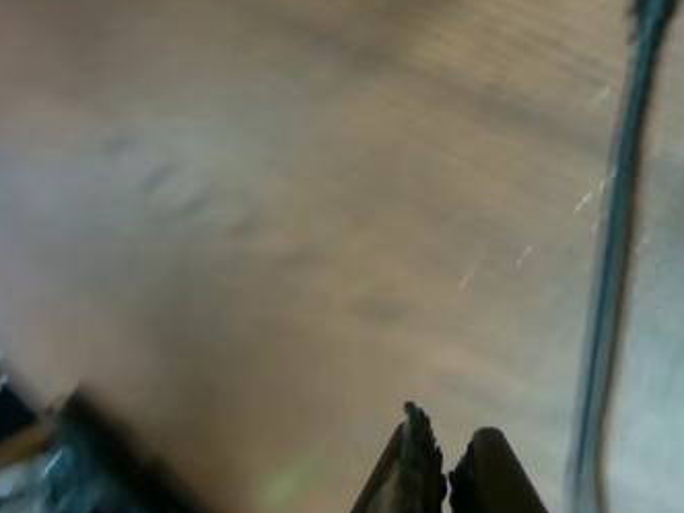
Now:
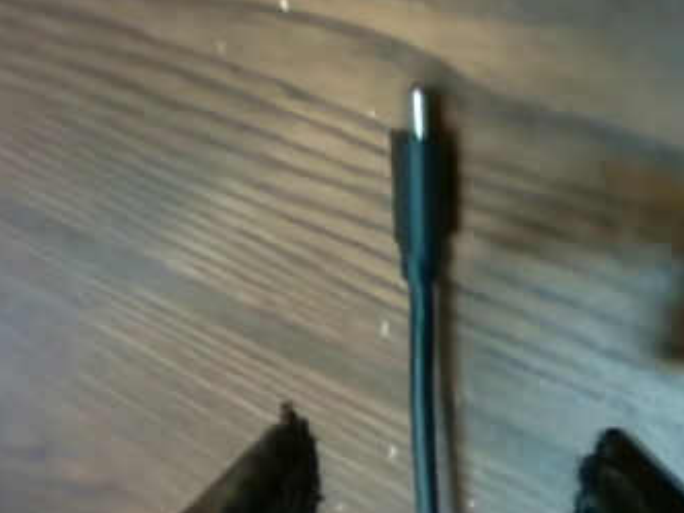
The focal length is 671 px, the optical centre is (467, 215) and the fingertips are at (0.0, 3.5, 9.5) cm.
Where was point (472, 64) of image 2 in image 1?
out of view
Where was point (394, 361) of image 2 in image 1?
[595, 130]
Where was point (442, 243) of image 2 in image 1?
[670, 14]
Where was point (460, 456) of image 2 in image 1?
[640, 204]
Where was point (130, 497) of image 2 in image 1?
[325, 262]
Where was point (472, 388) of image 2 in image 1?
[664, 145]
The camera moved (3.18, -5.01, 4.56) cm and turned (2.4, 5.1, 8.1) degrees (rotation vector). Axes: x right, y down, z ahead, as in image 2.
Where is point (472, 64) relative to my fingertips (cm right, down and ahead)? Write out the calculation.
In image 1: out of view, so can't triangulate
Depth by eye ≈ 10.8 cm
Right of the camera = (x − centre x) × depth ÷ focal length = (472 − 467) × 10.8 ÷ 671 = 0.1 cm
Down from the camera = (y − centre y) × depth ÷ focal length = (64 − 215) × 10.8 ÷ 671 = -2.4 cm
Offset = (right, down, depth) − fingertips = (0.1, -2.4, 10.8) − (0.0, 3.5, 9.5) = (0.1, -5.9, 1.3) cm
Would the fingertips close on that exact spot? no
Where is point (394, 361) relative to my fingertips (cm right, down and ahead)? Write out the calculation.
In image 1: (595, 130)
Lens distortion: small
Without the rotation = (595, 130) rotated by (-2.4, -5.1, -8.1) degrees = (523, 147)
Shift in y = 147 − 361 = -214 px
Pixels from centre = 147 − 215 = -68 px
Depth = (focal length × move down − pixels from centre × move ahead) ÷ shift = (671 × (-5.01) − (-68) × 4.56) ÷ (-214) = (-3361.71 − (-310.08)) ÷ (-214) = -3051.63 ÷ (-214) = 14.3 cm
Right of the camera = (x − centre x) × depth ÷ focal length = (394 − 467) × 14.3 ÷ 671 = -1.6 cm
Down from the camera = (y − centre y) × depth ÷ focal length = (361 − 215) × 14.3 ÷ 671 = 3.1 cm
Offset = (right, down, depth) − fingertips = (-1.6, 3.1, 14.3) − (0.0, 3.5, 9.5) = (-1.6, -0.4, 4.8) cm
Would the fingertips close on that exact spot? no
